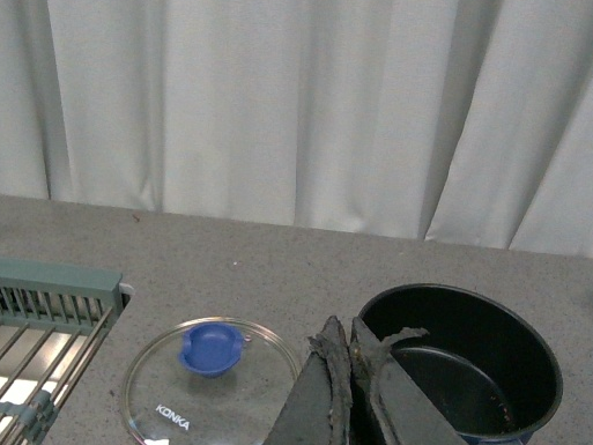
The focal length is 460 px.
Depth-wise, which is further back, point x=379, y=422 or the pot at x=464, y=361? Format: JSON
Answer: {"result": "pot at x=464, y=361"}
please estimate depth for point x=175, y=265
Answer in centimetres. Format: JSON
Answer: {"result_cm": 61}
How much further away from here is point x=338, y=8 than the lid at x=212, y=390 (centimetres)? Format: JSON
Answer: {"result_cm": 13}
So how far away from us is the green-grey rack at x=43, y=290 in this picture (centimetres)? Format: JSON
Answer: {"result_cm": 57}
